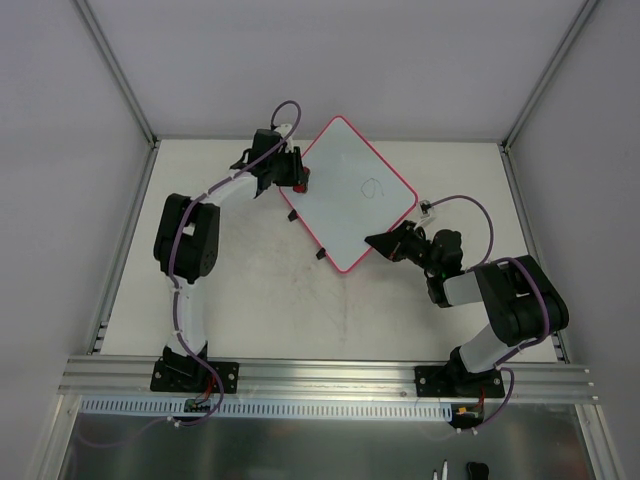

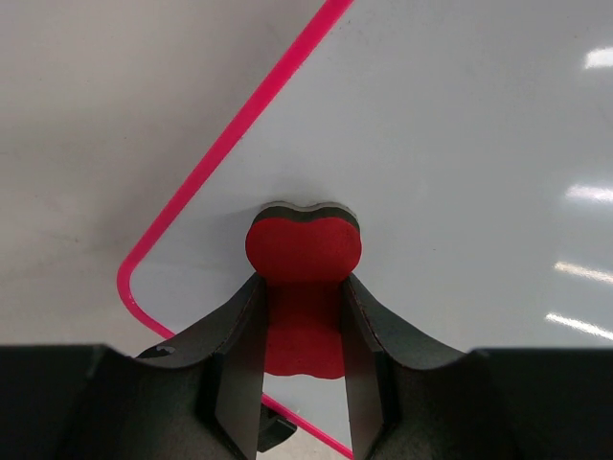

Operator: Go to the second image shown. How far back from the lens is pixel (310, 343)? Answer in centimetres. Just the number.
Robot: 13.9
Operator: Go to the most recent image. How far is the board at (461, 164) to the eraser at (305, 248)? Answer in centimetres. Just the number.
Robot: 6.3
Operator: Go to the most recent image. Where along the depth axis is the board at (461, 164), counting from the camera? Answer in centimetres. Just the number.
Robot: 13.3
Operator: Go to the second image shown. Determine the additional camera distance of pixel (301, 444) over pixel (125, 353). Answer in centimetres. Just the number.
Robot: 3.4
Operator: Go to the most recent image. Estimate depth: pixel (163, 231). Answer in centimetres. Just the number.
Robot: 15.5
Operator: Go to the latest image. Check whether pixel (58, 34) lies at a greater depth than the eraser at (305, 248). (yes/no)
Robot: Yes.
